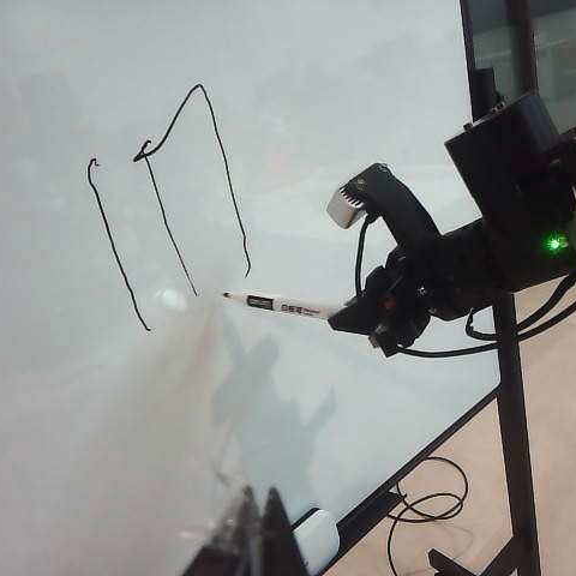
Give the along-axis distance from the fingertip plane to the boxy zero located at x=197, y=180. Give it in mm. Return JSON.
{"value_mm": 417}

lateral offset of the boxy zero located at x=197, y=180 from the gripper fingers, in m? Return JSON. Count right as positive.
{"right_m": -0.098}

